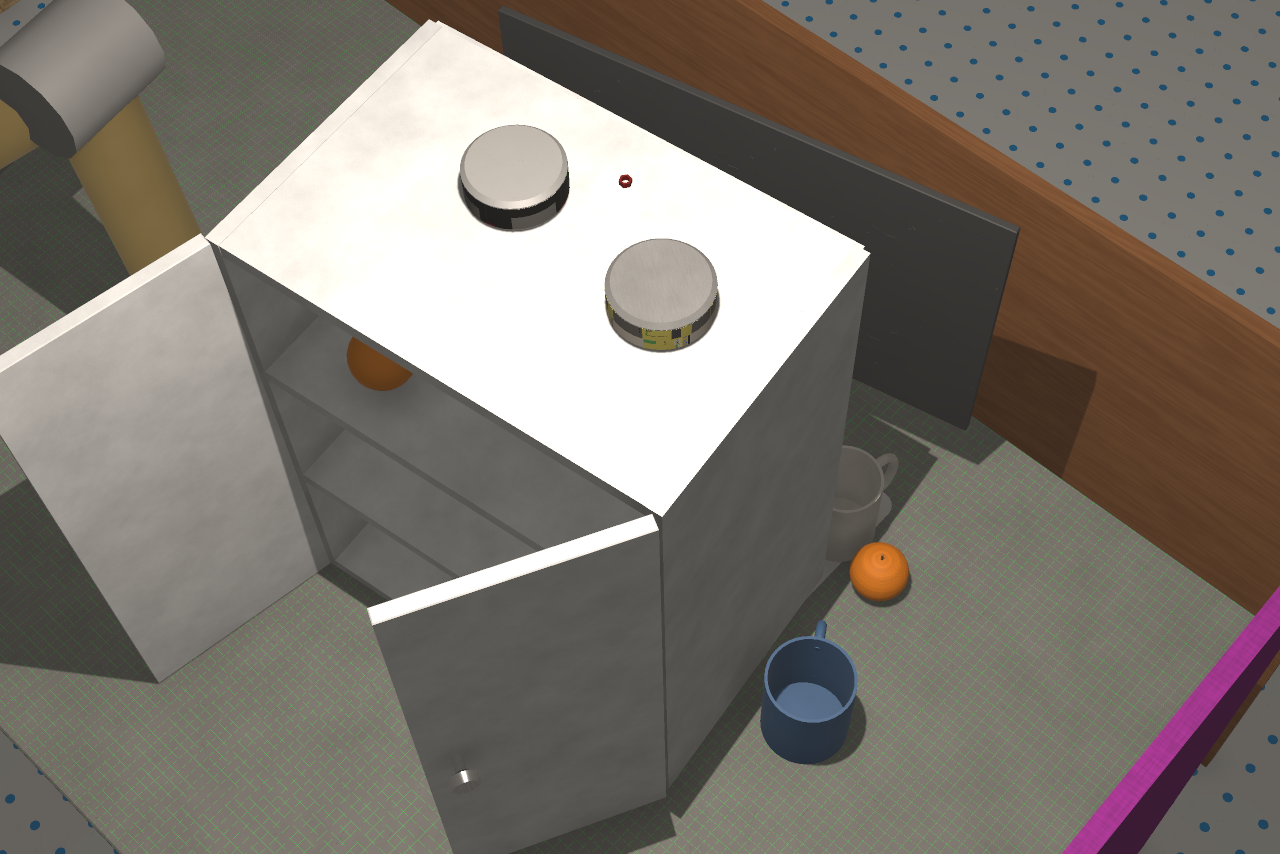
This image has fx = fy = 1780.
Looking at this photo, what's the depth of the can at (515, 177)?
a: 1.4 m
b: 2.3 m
a: 1.4 m
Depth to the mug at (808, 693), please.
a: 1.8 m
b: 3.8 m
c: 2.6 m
a: 1.8 m
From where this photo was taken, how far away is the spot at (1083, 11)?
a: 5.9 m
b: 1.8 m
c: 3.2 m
c: 3.2 m
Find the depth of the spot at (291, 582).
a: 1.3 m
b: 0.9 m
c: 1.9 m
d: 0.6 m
c: 1.9 m
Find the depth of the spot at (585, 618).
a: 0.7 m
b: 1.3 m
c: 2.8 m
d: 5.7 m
b: 1.3 m
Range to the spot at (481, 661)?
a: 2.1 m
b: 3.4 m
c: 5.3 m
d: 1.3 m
d: 1.3 m
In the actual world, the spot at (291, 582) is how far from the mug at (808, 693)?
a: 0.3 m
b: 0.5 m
b: 0.5 m
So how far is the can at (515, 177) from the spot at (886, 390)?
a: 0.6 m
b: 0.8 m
a: 0.6 m
